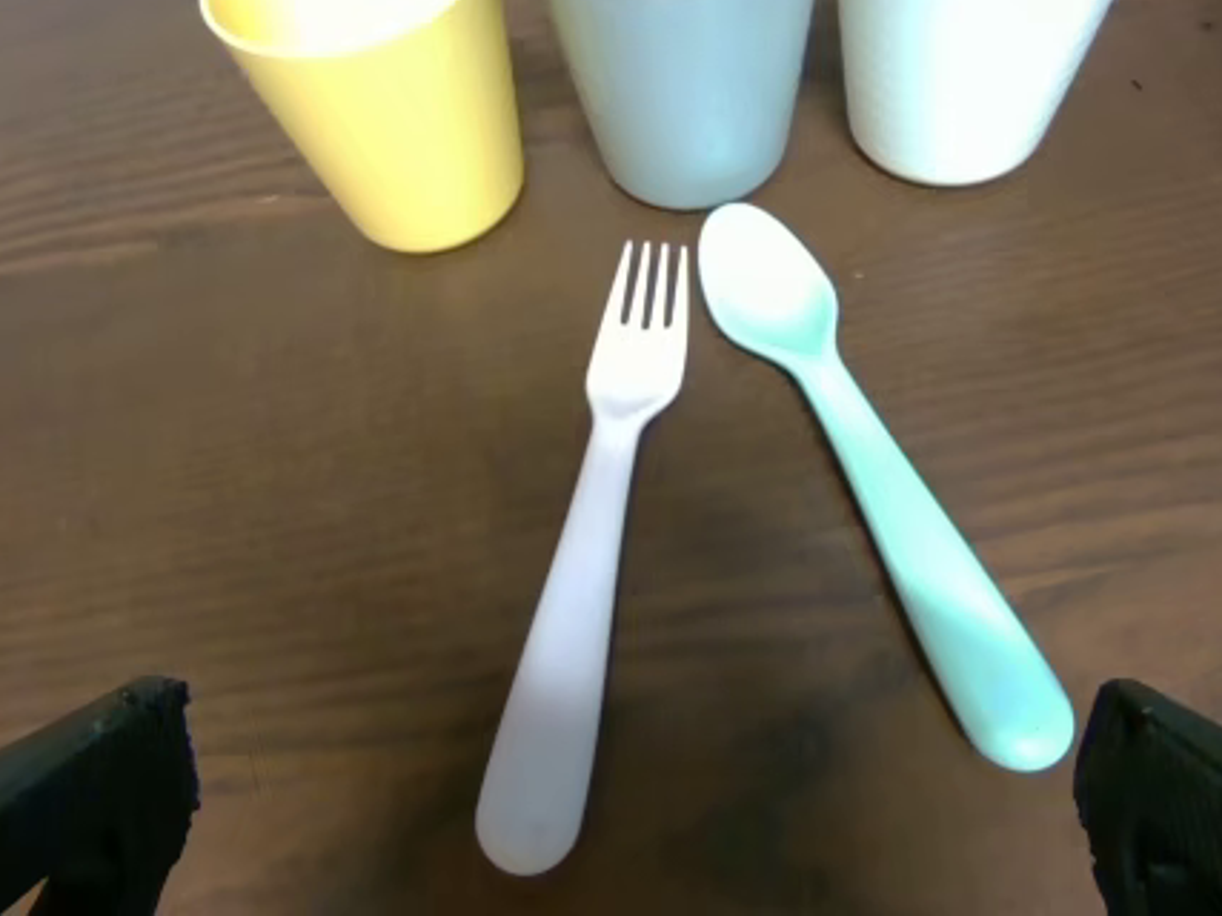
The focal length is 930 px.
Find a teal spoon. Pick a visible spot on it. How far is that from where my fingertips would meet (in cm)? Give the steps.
Where the fingertips would meet: pixel (614, 731), depth ≈ 9.5 cm
Teal spoon: pixel (771, 296), depth ≈ 25.3 cm
Ahead = object depth - fingertip depth = 25.3 - 9.5 = 15.8 cm
Right of the fingertips ≈ 4.1 cm
Down from the fingertips ≈ -6.3 cm
Distance = √(ahead² + right² + down²) = √(15.8² + 4.1² + (-6.3)²) = 17.5 cm
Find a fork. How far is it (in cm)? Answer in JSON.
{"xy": [536, 782], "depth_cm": 19.5}
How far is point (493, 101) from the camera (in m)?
0.254
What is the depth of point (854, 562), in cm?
21.6
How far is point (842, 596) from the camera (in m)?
0.213
